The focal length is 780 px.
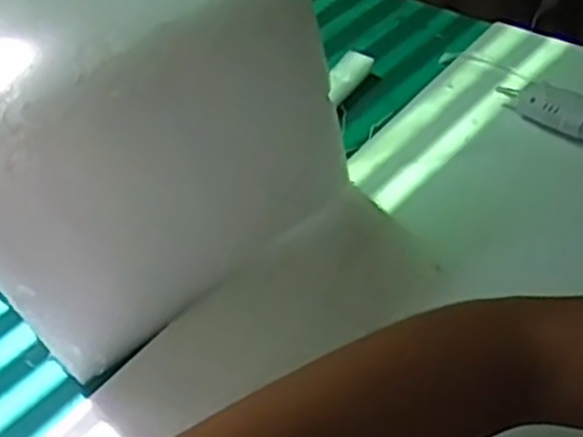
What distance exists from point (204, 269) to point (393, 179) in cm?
17.6

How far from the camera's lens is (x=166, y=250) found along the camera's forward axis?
0.513 meters

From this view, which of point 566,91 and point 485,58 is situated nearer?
point 566,91

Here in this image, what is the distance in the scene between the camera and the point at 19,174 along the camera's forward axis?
42.3 cm

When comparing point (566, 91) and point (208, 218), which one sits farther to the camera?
point (566, 91)

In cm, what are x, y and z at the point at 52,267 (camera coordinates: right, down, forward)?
(-13.9, 2.9, 46.0)

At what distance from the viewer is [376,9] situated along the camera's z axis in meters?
0.828

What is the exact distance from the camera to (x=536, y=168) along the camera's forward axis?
0.611 m

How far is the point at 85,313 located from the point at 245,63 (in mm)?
184

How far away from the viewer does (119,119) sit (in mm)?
448

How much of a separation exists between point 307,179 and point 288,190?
16mm

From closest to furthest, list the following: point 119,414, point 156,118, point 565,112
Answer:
1. point 156,118
2. point 119,414
3. point 565,112

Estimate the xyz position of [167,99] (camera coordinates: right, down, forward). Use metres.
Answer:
(-0.072, -0.069, 0.463)

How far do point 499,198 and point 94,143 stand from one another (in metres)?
0.312

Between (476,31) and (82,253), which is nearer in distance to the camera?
(82,253)

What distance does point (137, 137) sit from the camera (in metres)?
0.463

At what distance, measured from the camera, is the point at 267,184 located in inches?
21.27

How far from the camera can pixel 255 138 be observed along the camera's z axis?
51.9cm

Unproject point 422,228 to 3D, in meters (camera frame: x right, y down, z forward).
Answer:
(0.101, 0.008, 0.592)

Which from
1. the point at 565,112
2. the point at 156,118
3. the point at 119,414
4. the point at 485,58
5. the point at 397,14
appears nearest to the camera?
the point at 156,118

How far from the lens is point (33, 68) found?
0.426m

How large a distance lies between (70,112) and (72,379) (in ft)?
0.647

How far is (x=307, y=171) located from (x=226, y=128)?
7.7 centimetres
